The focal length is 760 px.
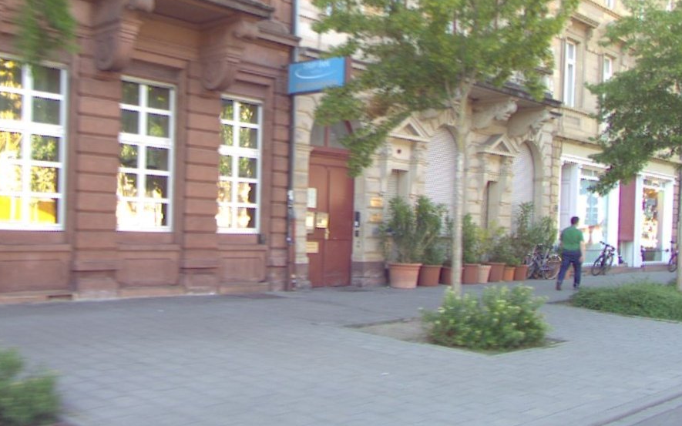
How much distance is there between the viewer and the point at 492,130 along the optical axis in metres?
22.4

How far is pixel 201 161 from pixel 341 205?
4.61 metres

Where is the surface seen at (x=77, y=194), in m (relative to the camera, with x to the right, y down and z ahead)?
(-4.20, -0.30, 11.76)

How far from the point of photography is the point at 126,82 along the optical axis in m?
13.4

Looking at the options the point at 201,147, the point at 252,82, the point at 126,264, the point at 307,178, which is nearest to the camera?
the point at 126,264

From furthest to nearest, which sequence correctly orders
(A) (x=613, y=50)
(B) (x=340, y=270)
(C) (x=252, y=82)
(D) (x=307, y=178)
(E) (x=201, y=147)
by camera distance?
(A) (x=613, y=50), (B) (x=340, y=270), (D) (x=307, y=178), (C) (x=252, y=82), (E) (x=201, y=147)

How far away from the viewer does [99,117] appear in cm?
1208

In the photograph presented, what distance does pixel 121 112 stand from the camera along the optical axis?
12.5 m

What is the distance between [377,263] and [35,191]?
8814 millimetres

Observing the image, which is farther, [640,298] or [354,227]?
[354,227]

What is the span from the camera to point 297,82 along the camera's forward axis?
50.5ft

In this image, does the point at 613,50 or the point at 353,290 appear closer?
the point at 353,290

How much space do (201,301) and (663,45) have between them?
38.7 feet

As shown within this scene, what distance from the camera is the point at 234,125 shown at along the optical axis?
1499 cm

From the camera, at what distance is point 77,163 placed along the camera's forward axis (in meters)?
11.8

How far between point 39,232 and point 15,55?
6.18 meters

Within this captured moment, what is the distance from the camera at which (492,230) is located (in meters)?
20.9

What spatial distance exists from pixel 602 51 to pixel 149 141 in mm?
19483

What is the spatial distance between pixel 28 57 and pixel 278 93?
9687 millimetres

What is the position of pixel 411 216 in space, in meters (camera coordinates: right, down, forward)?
(1.52, 0.07, 17.95)

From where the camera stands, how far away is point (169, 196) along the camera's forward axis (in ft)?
45.1

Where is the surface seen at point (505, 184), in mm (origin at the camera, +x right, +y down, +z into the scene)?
(4432, -738, 22850)

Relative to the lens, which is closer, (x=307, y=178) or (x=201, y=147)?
(x=201, y=147)
